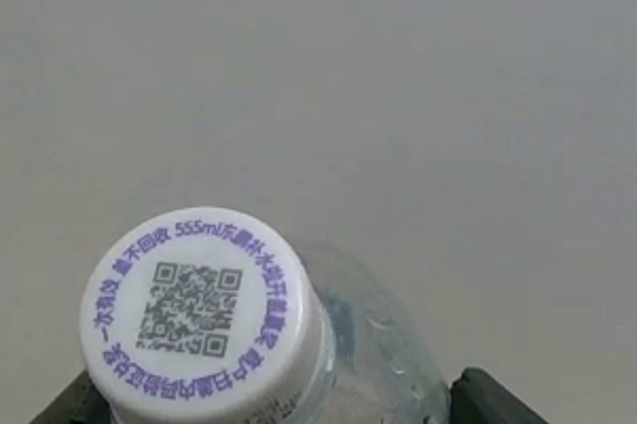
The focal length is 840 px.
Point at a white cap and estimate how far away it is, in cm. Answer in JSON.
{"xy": [204, 329], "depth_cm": 11.4}
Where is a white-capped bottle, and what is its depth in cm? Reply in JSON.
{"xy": [276, 389], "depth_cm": 11.2}
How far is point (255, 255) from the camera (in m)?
0.12
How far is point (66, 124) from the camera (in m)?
0.47
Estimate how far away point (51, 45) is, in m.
0.45
